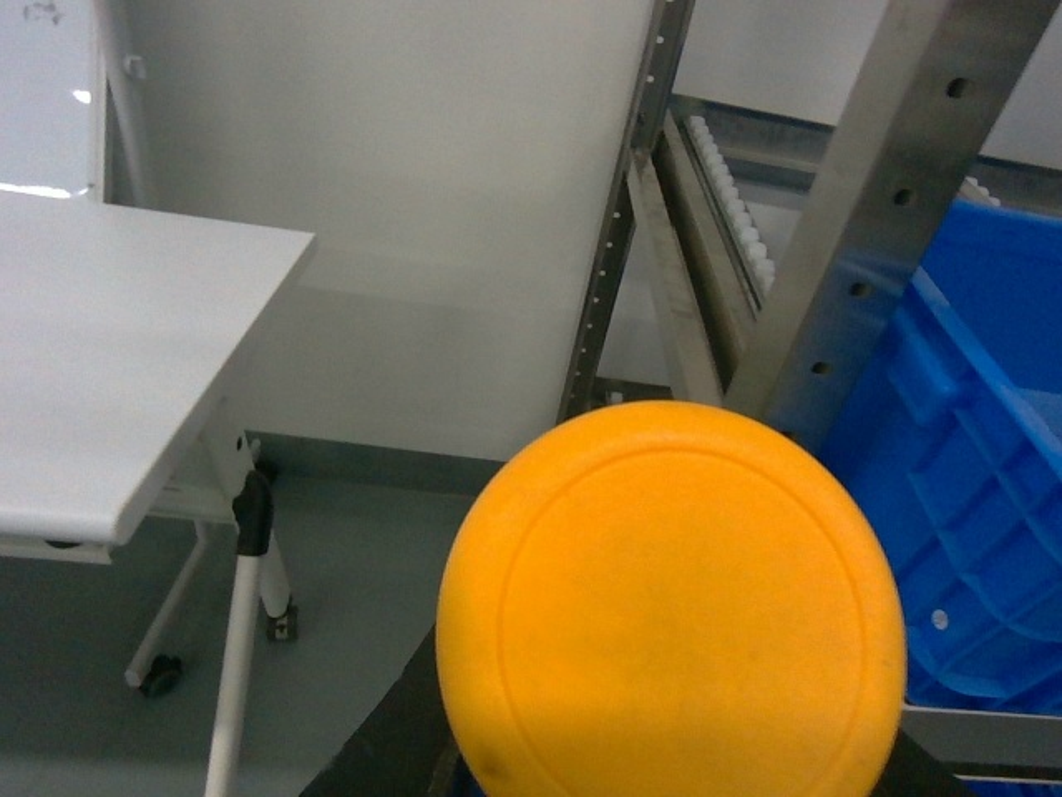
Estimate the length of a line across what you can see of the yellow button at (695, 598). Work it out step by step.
Physical size: about 4.6 cm
Edge pixels: (438, 598), (898, 598)
Size in the image = 898 - 438 = 460 px
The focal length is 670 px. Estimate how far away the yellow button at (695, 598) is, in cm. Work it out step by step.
Depth = focal length * physical size / size in the image = 670 * 4.6 / 460 = 6.7 cm
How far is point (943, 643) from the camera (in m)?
0.355
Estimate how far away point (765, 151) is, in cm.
109.5
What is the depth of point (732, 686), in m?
0.064
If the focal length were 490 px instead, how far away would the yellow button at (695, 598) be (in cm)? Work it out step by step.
Depth = focal length * physical size / size in the image = 490 * 4.6 / 460 = 4.9 cm
